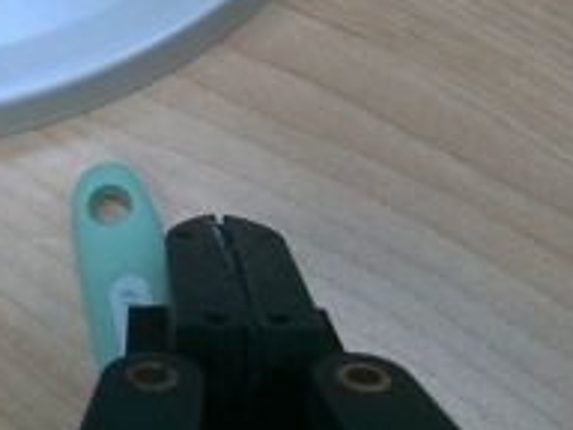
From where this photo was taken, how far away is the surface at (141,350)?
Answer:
Approximately 8.0 cm.
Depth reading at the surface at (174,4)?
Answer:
Approximately 12.3 cm.
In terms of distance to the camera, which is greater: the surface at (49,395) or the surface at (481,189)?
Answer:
The surface at (481,189).
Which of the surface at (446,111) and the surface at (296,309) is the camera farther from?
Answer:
The surface at (446,111).
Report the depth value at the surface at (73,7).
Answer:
Approximately 12.1 cm.
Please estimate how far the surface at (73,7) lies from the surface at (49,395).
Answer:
Approximately 7.4 cm.
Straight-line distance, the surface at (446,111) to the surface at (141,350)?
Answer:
Approximately 8.2 cm.
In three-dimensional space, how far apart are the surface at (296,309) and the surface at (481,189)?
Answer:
Approximately 6.5 cm.
